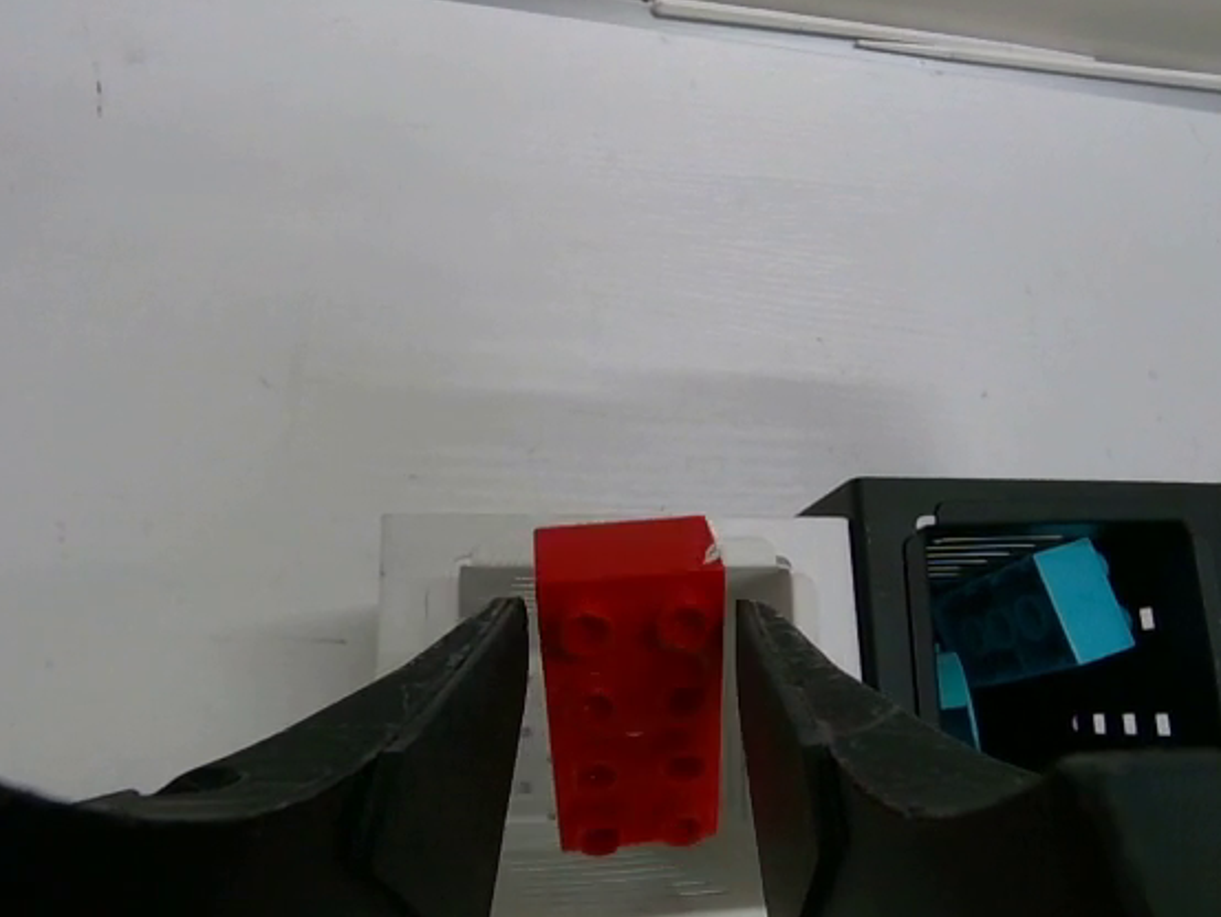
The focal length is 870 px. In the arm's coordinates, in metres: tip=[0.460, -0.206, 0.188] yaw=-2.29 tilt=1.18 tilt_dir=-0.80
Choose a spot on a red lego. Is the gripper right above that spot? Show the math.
Red lego: pixel (631, 594)
Going straight down, the gripper lands at: (624, 617)
Offset right in the picture ≈ 0.000 m
Offset up in the picture ≈ 0.003 m
Picture right, in the arm's axes = (cos(yaw), sin(yaw)) = (cos(-2.29), sin(-2.29)) = (-0.659, -0.752)
Picture up, in the arm's axes = (-sin(yaw), cos(yaw)) = (0.752, -0.659)
Move = offset right * picture right + offset up * picture up = 0.000 * (-0.659, -0.752) + 0.003 * (0.752, -0.659) = (0.002, -0.002) m
New position = tip + move = (0.460, -0.206) + (0.002, -0.002) = (0.462, -0.208) m
Distance to move = sqrt(0.002^2 + (-0.002)^2) = 0.003 m
Lined up (within 0.02 m)? 0.003 < 0.02, so yes
